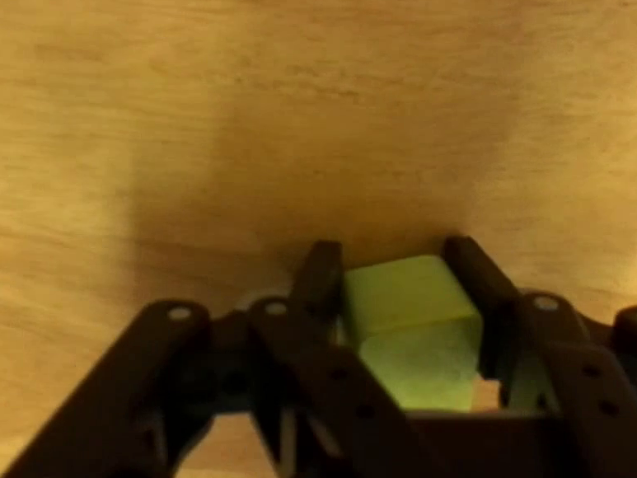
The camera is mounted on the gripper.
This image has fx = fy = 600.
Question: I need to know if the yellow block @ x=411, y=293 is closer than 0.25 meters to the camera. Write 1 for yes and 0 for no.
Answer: 1

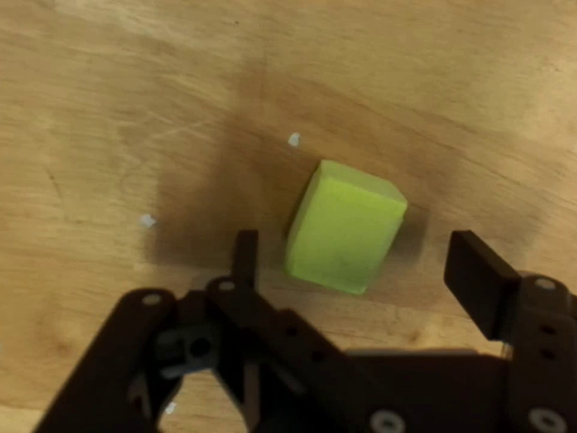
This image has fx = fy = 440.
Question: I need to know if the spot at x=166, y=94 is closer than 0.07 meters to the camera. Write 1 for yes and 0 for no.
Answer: 0

